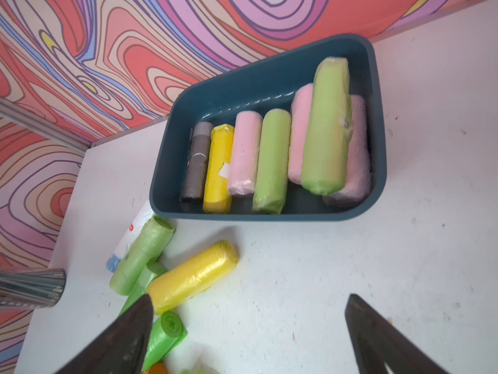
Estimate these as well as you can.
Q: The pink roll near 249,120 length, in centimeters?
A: 13.4 centimeters
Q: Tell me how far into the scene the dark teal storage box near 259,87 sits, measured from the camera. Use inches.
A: 15.1 inches
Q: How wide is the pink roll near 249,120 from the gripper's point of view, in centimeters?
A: 4.3 centimeters
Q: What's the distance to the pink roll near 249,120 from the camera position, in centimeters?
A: 34.6 centimeters
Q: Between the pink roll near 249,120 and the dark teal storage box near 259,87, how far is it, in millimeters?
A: 78 millimeters
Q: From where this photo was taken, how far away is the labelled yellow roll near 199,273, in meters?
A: 0.308 meters
